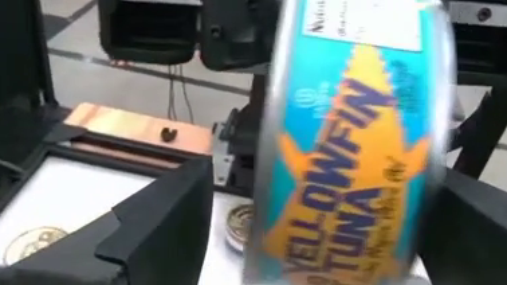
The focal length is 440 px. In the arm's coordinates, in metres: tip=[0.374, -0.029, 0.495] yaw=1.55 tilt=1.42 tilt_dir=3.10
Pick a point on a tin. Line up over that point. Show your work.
Tin: pixel (352, 131)
Where the gripper would land: (308, 182)
Offset right in the image ≈ 0.000 m
Offset up in the image ≈ -0.022 m (measured parallel to the ground, though from here the point appears above the landing spot)
Image right, in the arm's axes = (cos(yaw), sin(yaw)) = (cos(1.55), sin(1.55)) = (0.021, 1.000)
Image up, in the arm's axes = (-sin(yaw), cos(yaw)) = (-1.000, 0.021)
Move = offset right * image right + offset up * image up = 0.000 * (0.021, 1.000) + (-0.022) * (-1.000, 0.021) = (0.022, 0.000) m
Goal = tip + move = (0.374, -0.029) + (0.022, 0.000) = (0.396, -0.029) m
Length of the move = sqrt(0.022^2 + 0.000^2) = 0.022 m
Already lined up (within 0.02 m)? 0.022 >= 0.02, so no
